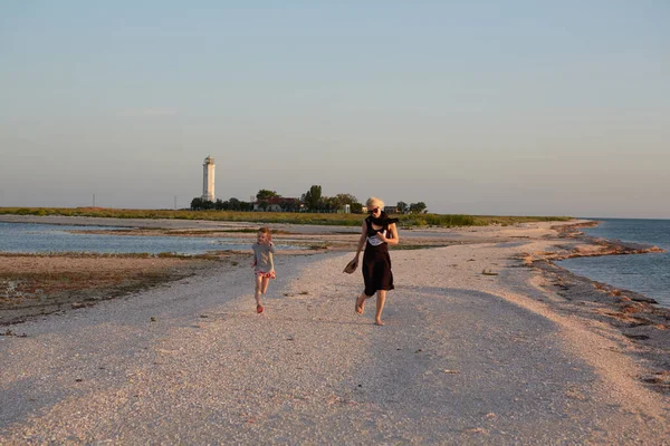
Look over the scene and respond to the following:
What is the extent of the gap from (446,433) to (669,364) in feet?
16.2

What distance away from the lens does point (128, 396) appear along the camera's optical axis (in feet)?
22.2

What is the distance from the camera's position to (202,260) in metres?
28.5

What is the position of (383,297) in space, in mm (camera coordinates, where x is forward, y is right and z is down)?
(11016, 815, 1246)

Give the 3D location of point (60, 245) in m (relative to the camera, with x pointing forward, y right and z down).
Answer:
(38.62, -16.13, 1.35)

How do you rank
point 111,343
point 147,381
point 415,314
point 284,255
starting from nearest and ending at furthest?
1. point 147,381
2. point 111,343
3. point 415,314
4. point 284,255

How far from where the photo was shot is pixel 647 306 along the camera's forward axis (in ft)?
52.2

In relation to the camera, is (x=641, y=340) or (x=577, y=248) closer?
(x=641, y=340)

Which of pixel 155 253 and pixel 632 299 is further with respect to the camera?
pixel 155 253

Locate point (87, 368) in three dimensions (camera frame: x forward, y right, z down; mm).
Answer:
(8023, -3023, 1781)

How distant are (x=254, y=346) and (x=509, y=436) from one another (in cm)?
451

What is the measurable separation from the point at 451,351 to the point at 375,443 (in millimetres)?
3865

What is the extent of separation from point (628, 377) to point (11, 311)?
1171 cm

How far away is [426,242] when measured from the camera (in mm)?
47875

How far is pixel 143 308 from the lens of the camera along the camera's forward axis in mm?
13539

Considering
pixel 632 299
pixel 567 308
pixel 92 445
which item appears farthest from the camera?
pixel 632 299

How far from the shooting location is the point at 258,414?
625 centimetres

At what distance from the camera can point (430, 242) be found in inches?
1887

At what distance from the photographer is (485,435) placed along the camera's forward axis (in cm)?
570

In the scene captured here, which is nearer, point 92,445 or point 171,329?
point 92,445

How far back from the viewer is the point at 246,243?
43469mm

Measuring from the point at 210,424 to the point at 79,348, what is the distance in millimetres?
4137

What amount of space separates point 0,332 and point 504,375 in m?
8.10
